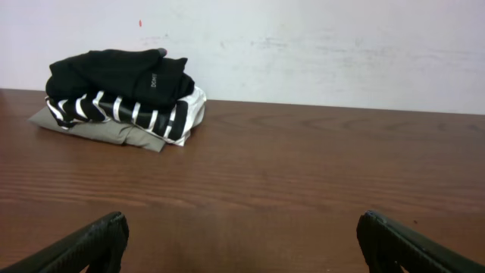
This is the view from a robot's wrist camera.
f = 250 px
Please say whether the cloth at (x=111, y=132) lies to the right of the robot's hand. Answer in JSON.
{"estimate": false}
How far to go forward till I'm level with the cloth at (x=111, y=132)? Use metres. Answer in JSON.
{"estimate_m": 0.289}
